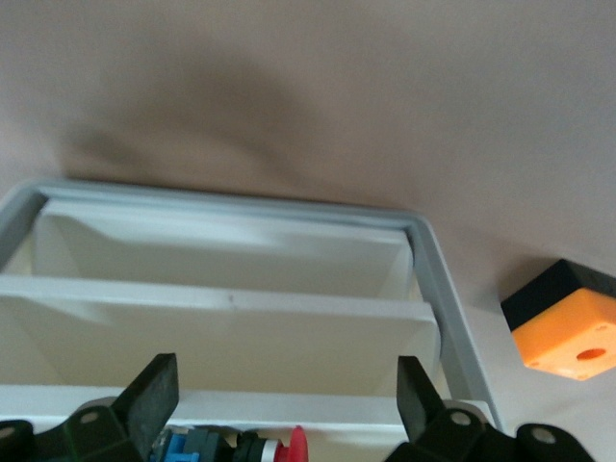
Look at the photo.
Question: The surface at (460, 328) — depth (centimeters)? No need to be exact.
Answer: 22 cm

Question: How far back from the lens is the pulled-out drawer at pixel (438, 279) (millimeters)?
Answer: 242 mm

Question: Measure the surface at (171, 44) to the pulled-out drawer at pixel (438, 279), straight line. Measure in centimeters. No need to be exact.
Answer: 21 cm

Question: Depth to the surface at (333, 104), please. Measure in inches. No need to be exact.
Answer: 9 in

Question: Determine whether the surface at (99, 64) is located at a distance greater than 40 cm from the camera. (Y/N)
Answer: N

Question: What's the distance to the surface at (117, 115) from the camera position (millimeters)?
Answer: 227 mm

